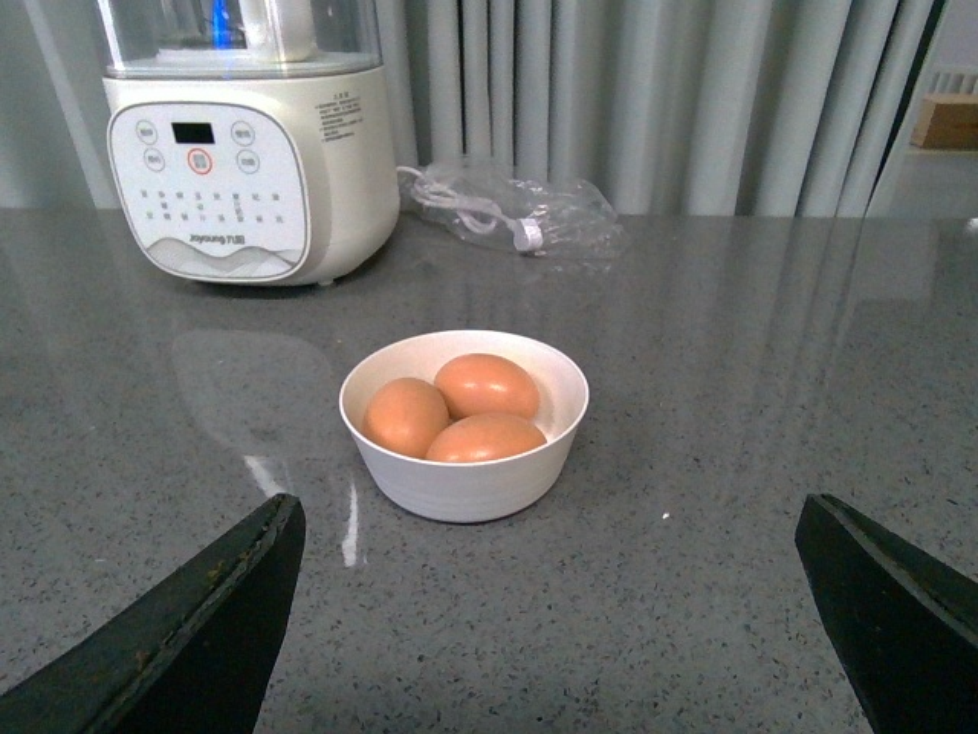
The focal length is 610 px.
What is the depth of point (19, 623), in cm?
23.7
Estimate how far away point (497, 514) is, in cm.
27.3
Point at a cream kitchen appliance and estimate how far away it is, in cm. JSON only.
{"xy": [252, 146], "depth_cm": 42.5}
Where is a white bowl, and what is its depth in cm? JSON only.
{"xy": [486, 490], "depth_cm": 25.6}
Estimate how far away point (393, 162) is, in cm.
56.2
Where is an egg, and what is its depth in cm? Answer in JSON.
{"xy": [477, 383], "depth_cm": 31.0}
